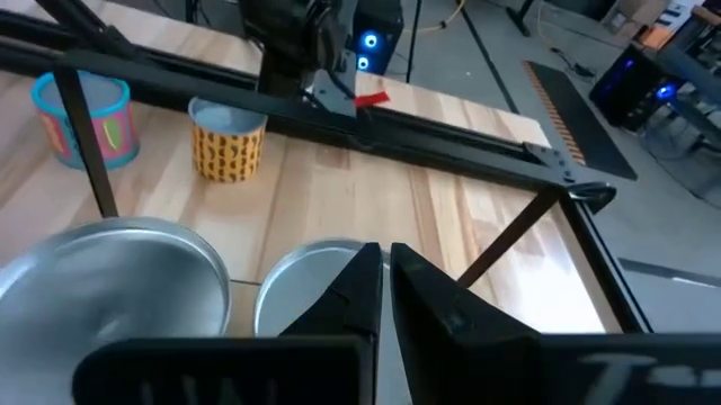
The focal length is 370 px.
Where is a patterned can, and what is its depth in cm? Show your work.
Position in the image: (229, 128)
Opposite edges: (193, 137), (260, 148)
Apparent size = sqrt((260 - 193)**2 + (148 - 137)**2) = 68 px
Actual size ~ 5.6 cm
Depth = focal length * actual size / apparent size = 370 * 5.6 / 68 = 30.5 cm
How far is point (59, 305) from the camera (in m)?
0.10
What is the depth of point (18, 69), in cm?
34.5
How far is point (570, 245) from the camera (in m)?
0.41
